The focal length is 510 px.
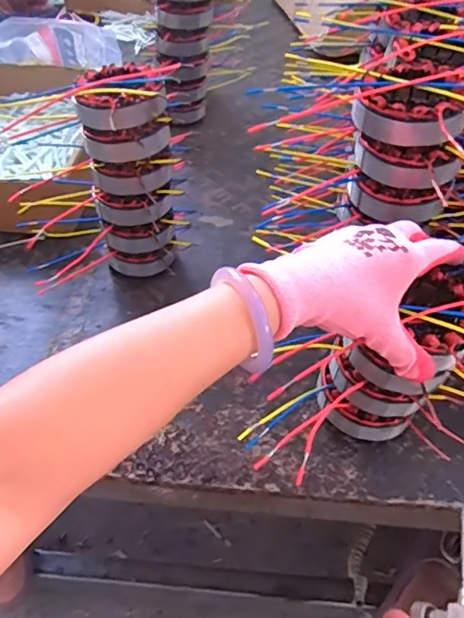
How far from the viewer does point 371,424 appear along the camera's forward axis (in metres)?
0.476

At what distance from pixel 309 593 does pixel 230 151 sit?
0.658 m

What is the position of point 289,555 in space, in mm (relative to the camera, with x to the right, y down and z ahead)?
(98, 432, 968)

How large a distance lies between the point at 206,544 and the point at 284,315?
2.518ft

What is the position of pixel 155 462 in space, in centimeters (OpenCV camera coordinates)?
(-7.0, 13.6, 47.3)

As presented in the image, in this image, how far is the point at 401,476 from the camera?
1.572 ft

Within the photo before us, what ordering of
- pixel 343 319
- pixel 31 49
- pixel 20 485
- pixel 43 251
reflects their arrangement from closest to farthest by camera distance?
pixel 20 485 < pixel 343 319 < pixel 43 251 < pixel 31 49

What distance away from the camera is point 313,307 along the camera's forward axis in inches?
12.82

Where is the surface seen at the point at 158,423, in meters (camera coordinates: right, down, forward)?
(-0.043, 0.065, 0.303)

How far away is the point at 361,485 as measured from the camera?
46.9 centimetres

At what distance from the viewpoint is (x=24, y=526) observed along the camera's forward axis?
25.7 centimetres

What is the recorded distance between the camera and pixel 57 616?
34.66 inches

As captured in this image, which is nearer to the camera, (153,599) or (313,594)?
(313,594)

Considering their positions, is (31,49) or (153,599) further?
(153,599)

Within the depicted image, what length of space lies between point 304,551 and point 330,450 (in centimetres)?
56.6

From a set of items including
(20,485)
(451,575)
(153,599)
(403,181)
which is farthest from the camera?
(153,599)

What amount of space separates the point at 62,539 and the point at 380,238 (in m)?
0.847

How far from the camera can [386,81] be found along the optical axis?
41.3 centimetres

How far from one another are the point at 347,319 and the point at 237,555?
0.761 m

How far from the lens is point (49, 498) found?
26.4cm

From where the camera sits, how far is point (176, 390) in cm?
29.9

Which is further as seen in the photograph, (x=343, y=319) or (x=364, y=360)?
(x=364, y=360)

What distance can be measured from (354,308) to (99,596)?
0.803 meters
